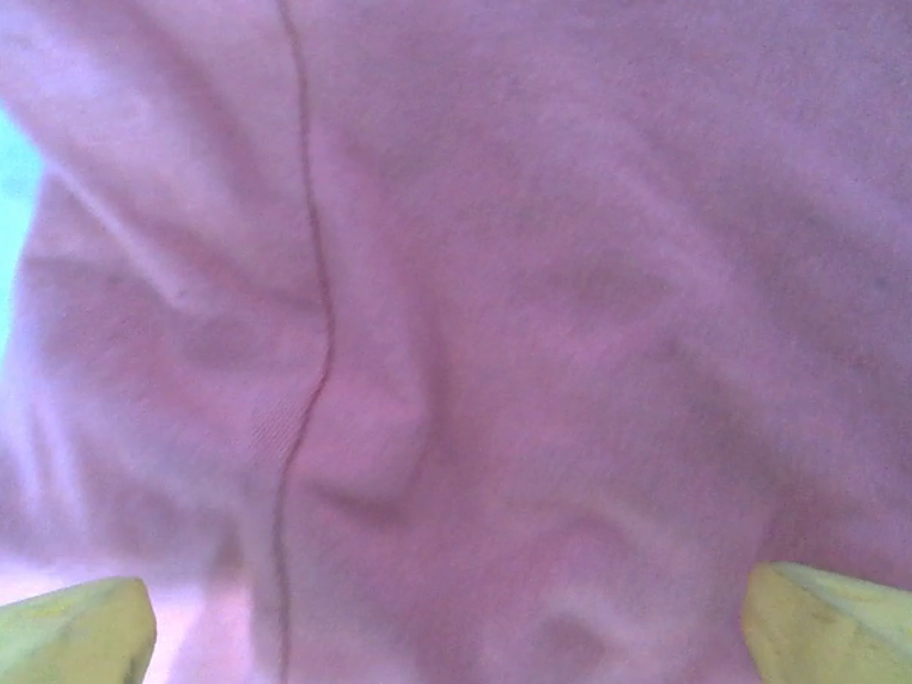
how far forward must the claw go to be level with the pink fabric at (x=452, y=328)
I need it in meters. Roughly 0.04 m ahead of the tips.
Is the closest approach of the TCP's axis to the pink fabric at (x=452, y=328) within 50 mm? yes
